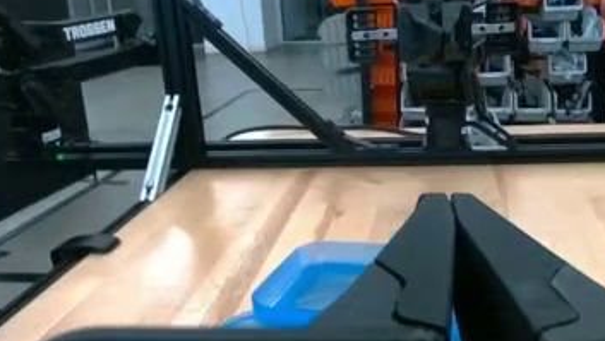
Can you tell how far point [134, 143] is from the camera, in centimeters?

about 86.0 cm

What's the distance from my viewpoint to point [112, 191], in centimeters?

about 320.2 cm

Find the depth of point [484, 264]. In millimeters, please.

about 75 mm

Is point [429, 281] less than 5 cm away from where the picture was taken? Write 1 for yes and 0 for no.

0

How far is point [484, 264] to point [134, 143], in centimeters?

about 83.0 cm

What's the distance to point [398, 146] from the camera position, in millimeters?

about 760 mm

